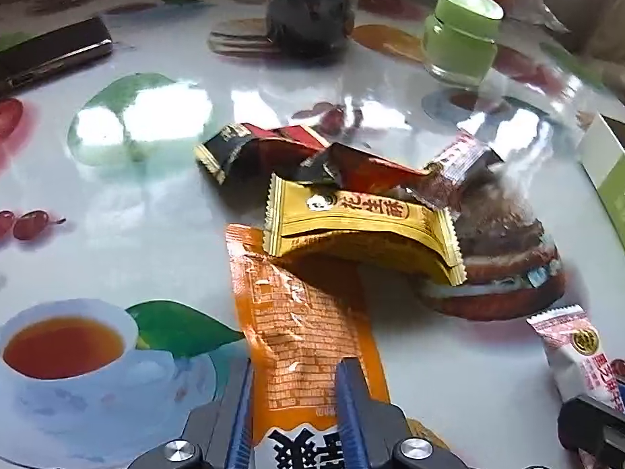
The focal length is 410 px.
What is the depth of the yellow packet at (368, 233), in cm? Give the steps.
Actual size ≈ 7.8 cm
Edges: (266, 214), (458, 250)
Apparent size = √((458 − 266)² + (250 − 214)²) = 195 px
Depth = focal length × actual size ÷ apparent size = 410 × 7.8 ÷ 195 = 16.4 cm
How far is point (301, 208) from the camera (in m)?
0.159
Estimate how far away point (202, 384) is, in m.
0.134
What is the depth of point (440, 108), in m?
0.243
